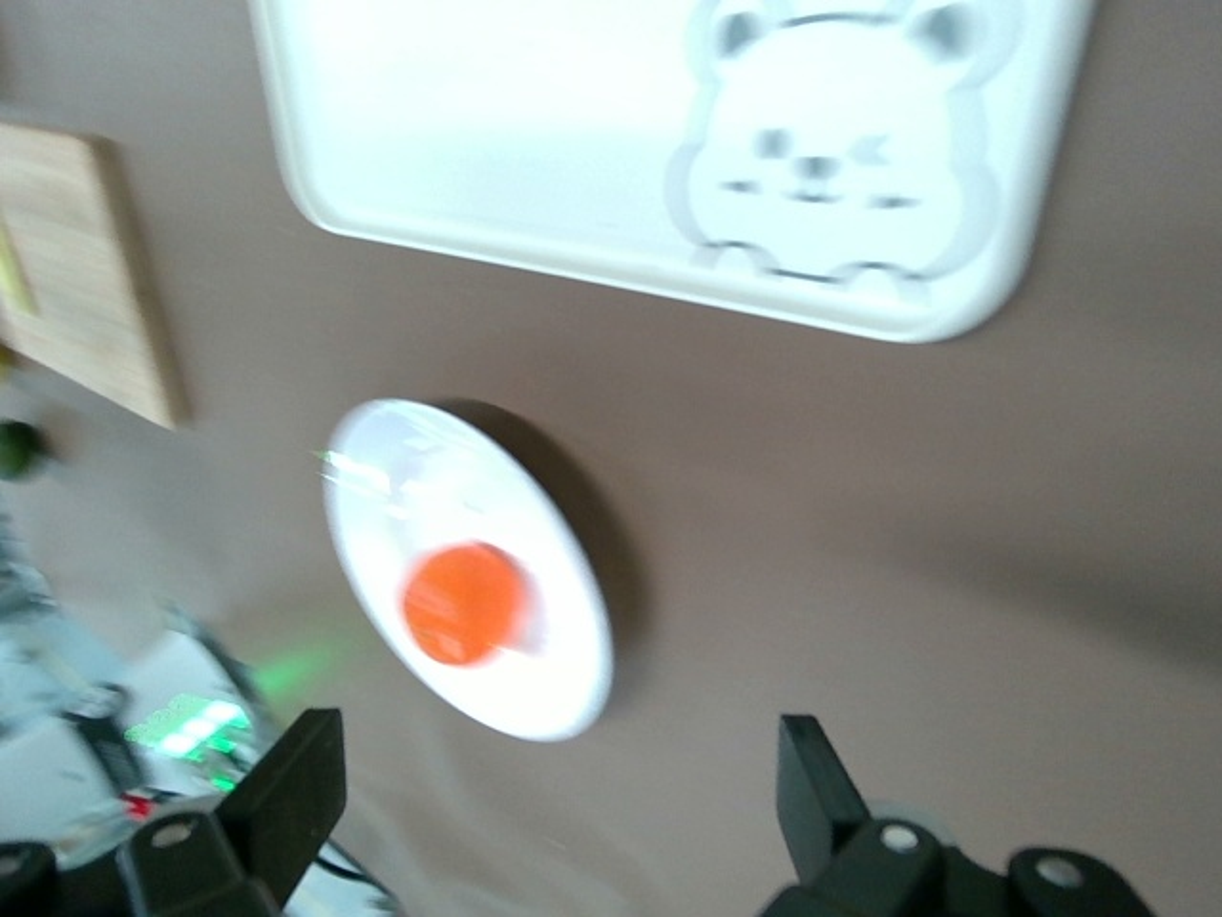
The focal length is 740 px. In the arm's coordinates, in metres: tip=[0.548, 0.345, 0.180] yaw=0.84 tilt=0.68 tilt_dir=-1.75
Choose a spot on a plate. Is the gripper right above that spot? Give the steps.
Plate: pixel (558, 692)
Where the gripper would land: (835, 447)
Error right in the image ≈ -0.129 m
Error up in the image ≈ -0.176 m
Image right, in the arm's axes = (cos(yaw), sin(yaw)) = (cos(0.84), sin(0.84)) = (0.667, 0.745)
Image up, in the arm's axes = (-sin(yaw), cos(yaw)) = (-0.745, 0.667)
Move = error right × image right + error up × image up = -0.129 × (0.667, 0.745) + (-0.176) × (-0.745, 0.667) = (0.045, -0.213) m
Target = tip + move = (0.548, 0.345) + (0.045, -0.213) = (0.593, 0.132) m
Distance to move = √(0.045² + (-0.213)²) = 0.218 m
Lined up (within 0.02 m)? 0.218 ≥ 0.02, so no
